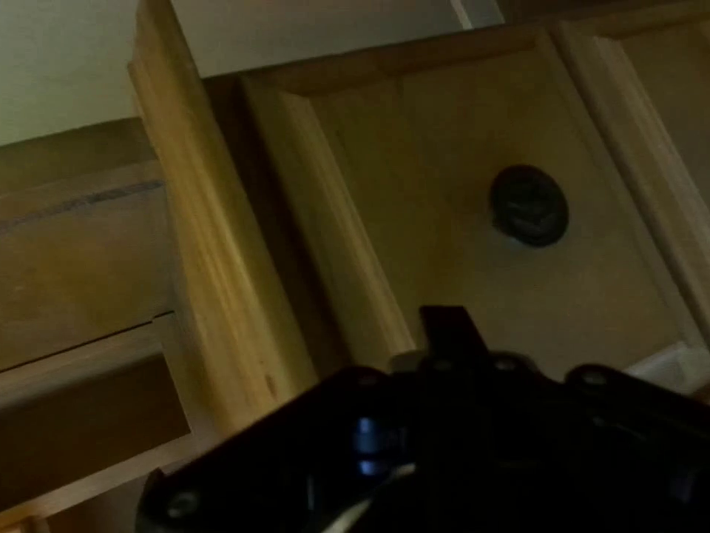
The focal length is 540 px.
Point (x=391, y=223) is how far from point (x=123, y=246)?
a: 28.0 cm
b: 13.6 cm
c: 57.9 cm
b

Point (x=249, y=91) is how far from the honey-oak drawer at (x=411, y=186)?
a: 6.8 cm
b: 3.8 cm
a

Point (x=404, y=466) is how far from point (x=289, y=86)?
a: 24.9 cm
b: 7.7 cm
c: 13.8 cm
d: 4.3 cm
c

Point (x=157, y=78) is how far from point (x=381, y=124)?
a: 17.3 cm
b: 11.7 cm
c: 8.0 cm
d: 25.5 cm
c

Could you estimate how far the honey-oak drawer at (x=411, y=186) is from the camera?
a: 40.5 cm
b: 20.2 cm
b

